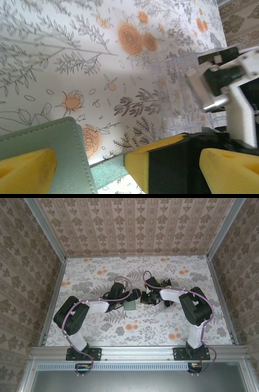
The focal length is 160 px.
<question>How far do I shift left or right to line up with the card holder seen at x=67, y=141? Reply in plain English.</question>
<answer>Laterally, the card holder seen at x=67, y=141 lies away from the gripper tips by 4.7 centimeters to the left.</answer>
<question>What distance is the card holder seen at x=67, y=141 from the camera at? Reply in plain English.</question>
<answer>From the viewpoint of this photo, the card holder seen at x=67, y=141 is 11.0 centimeters away.</answer>
